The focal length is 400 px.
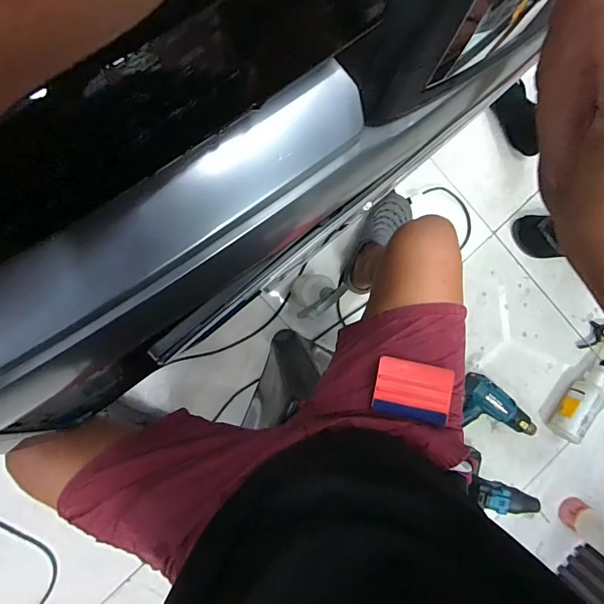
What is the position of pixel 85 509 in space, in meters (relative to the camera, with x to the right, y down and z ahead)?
(-0.282, 0.270, 0.534)

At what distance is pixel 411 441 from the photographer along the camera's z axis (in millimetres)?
496

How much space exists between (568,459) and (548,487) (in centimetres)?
9.8

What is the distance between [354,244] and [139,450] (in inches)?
27.91

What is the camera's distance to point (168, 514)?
1.616 ft

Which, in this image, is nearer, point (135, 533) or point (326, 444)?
point (326, 444)

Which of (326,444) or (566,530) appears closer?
(326,444)

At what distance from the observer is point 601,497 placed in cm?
104.9

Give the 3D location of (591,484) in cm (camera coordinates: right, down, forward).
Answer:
(78.6, 49.3, 105.4)

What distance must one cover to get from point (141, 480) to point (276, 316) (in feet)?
1.86

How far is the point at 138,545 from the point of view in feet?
1.66

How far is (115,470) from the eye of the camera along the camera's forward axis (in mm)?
530

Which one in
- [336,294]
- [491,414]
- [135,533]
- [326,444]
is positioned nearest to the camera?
[326,444]

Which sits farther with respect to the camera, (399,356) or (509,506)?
(509,506)

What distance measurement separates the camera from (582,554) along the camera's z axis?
1.08 meters

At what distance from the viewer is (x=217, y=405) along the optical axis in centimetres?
102.7

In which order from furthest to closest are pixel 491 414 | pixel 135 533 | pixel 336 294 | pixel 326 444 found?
pixel 491 414 → pixel 336 294 → pixel 135 533 → pixel 326 444

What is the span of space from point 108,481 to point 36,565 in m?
0.83

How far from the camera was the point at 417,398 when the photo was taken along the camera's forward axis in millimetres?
525

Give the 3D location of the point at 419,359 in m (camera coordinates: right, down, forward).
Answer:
(0.158, 0.077, 0.530)

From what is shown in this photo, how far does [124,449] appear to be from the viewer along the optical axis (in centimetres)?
54.0

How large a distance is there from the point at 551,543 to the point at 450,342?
3.227 ft

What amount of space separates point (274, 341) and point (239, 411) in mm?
196
